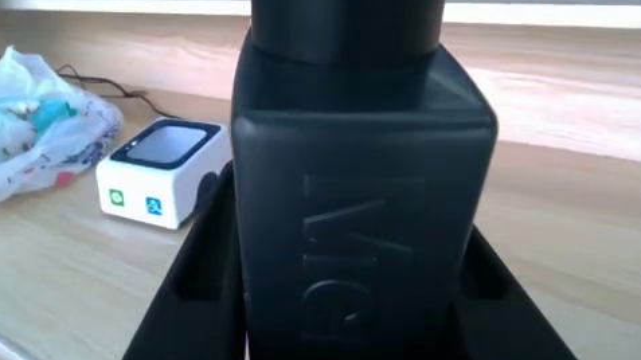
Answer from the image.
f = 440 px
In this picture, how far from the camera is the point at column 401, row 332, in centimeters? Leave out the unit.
7.7
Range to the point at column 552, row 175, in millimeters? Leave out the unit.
500
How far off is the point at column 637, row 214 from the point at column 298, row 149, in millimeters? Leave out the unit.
484
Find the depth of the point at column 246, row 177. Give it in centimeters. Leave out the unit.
6.1
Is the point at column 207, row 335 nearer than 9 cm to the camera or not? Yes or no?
Yes
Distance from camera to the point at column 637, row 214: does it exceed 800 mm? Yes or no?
No
